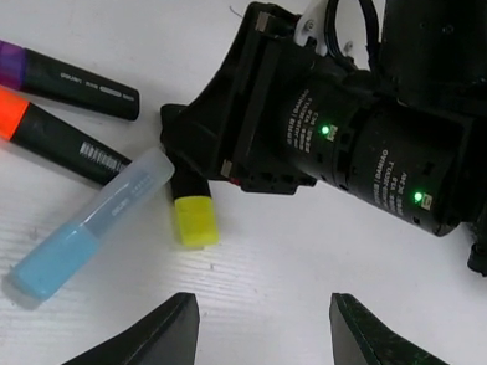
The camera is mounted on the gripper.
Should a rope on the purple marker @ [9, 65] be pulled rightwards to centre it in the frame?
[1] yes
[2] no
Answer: 1
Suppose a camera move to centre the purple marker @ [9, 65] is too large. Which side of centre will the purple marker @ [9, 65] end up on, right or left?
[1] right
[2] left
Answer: 1
